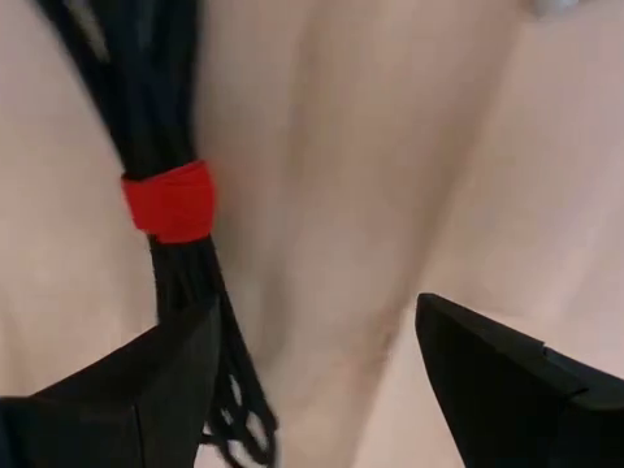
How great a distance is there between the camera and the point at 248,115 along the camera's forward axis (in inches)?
4.45

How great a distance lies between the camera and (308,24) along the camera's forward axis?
4.03 inches

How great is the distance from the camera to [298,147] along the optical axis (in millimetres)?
116

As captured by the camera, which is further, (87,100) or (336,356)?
(336,356)

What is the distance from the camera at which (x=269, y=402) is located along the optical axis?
0.537 feet

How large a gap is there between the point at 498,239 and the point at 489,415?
6.3 centimetres

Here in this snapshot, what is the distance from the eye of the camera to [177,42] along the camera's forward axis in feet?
0.322

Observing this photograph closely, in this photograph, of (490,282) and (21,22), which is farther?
(490,282)

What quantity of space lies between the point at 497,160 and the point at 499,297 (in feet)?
0.149

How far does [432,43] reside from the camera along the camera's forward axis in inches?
4.09

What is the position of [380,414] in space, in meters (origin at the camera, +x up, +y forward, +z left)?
(-0.070, 0.164, -0.026)

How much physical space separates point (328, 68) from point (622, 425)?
0.298 feet

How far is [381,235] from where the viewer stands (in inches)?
5.04

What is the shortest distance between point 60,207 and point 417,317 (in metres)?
0.112

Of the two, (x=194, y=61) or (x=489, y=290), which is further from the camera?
(x=489, y=290)

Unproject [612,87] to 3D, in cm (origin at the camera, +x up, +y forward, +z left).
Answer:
(3.6, 10.7, -7.3)

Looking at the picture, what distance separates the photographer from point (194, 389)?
0.262ft
